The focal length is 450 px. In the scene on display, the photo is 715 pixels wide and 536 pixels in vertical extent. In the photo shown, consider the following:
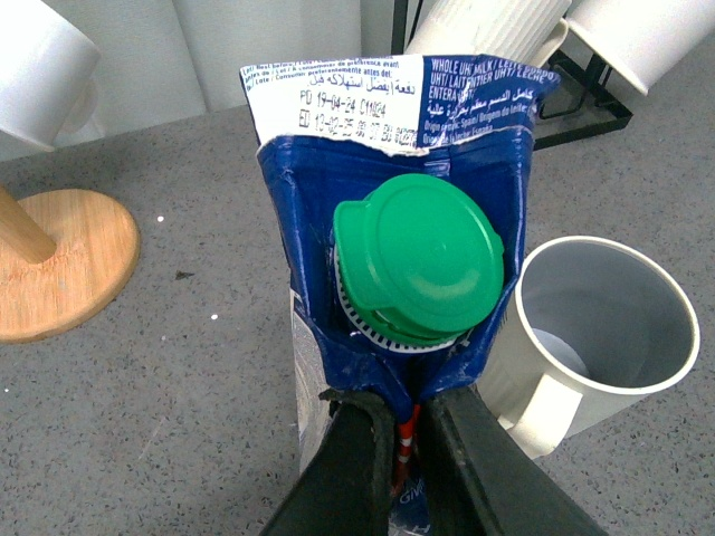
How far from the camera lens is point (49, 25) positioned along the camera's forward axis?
0.226m

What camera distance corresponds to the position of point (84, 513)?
0.770ft

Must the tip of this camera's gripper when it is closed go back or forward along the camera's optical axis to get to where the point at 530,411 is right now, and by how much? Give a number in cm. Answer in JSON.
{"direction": "forward", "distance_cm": 8.3}

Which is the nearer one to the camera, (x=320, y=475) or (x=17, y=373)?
(x=320, y=475)

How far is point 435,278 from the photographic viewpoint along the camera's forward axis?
7.6 centimetres

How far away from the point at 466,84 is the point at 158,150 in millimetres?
379

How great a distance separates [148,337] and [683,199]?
43.7 cm

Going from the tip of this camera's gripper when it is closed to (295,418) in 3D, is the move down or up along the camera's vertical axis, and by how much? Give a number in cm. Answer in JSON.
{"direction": "down", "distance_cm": 6.7}

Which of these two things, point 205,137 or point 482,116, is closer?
point 482,116

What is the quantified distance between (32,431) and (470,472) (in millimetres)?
290

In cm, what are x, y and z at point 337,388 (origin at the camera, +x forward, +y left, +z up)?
(8.1, 0.3, -2.1)

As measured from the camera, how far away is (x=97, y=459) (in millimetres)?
250

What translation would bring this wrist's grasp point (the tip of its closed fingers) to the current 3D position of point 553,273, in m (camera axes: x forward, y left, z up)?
(0.138, -0.096, 0.019)

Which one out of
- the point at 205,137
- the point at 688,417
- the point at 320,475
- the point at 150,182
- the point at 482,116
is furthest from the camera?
the point at 205,137

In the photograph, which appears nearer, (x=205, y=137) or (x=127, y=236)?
(x=127, y=236)

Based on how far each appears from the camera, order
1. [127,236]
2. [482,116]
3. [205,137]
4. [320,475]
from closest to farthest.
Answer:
[320,475] < [482,116] < [127,236] < [205,137]

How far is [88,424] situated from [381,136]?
26.4 centimetres

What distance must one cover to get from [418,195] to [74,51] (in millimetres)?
251

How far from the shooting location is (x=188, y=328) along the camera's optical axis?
0.299 metres

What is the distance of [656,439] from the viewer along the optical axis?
0.853 feet

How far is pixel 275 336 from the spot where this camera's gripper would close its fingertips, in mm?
206

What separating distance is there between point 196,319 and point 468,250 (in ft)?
0.855

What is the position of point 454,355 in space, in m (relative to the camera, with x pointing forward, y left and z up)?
(0.082, -0.018, -0.015)

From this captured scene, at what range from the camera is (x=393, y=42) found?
1.138ft

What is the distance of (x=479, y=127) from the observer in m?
0.090

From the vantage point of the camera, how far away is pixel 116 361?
0.934 ft

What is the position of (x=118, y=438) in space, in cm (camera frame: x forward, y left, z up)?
(25.7, 13.8, -9.5)
